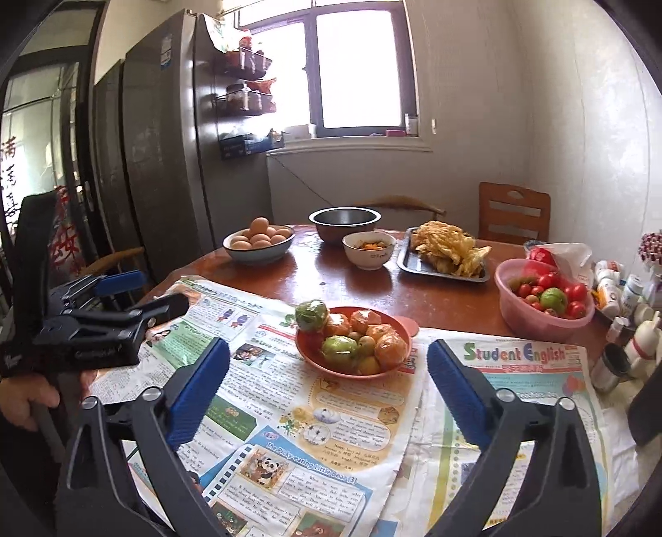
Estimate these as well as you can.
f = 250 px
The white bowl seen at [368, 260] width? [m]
0.100
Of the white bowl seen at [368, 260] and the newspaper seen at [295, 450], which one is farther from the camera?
white bowl
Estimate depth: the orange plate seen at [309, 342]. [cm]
32.9
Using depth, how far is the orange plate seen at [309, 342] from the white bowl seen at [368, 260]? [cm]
24.6
